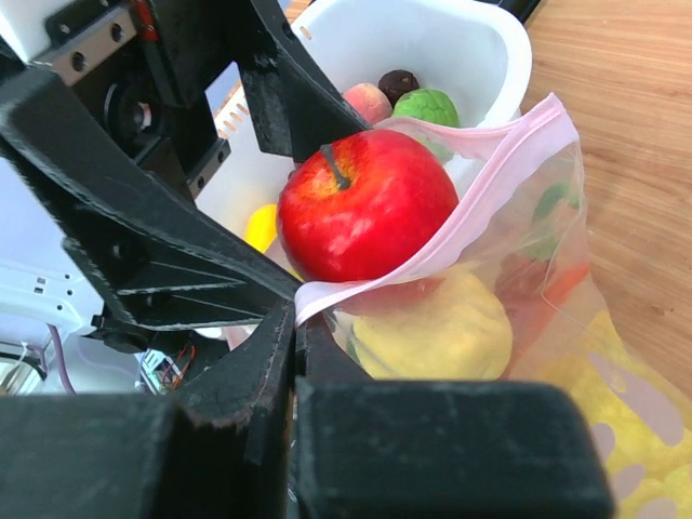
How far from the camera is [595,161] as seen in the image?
1.432ft

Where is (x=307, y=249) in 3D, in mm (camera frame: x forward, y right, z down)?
(172, -14, -4)

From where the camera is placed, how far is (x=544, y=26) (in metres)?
0.513

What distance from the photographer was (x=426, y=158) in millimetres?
176

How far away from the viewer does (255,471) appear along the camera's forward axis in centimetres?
6.2

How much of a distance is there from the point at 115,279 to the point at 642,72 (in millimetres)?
490

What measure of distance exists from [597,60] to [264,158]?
36.6 centimetres

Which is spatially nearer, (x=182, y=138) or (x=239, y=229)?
(x=182, y=138)

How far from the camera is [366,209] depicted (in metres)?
0.164

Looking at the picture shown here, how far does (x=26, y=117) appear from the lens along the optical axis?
4.27 inches

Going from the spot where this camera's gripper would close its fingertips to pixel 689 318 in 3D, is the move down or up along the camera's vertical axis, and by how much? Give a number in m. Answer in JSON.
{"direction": "down", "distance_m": 0.027}

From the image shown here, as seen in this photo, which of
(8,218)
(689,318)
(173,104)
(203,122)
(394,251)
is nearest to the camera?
(394,251)

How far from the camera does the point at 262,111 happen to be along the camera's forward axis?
22.2 cm

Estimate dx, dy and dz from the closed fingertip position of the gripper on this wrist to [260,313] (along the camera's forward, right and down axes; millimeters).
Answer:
(23, -17, 3)

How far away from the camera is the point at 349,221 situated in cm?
16.4

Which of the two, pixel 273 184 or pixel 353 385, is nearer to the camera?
pixel 353 385

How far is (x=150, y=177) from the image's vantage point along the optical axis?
0.452 ft

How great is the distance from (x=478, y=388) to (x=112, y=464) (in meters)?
0.026

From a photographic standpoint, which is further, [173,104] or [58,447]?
[173,104]

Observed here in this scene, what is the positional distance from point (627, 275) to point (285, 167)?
15.04 inches

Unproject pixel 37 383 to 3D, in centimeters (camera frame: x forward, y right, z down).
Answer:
(78.2, -54.7, 22.0)

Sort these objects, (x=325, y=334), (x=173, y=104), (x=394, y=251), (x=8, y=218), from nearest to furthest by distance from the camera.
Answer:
(x=325, y=334), (x=394, y=251), (x=173, y=104), (x=8, y=218)

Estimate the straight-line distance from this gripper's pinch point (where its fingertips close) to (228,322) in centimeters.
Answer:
4.2

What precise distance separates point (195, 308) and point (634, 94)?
450mm

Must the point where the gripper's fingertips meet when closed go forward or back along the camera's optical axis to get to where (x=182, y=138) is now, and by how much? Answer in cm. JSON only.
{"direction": "forward", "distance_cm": 4.9}

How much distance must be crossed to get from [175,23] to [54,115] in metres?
0.073

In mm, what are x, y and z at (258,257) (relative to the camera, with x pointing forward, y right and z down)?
(153, -29, -1)
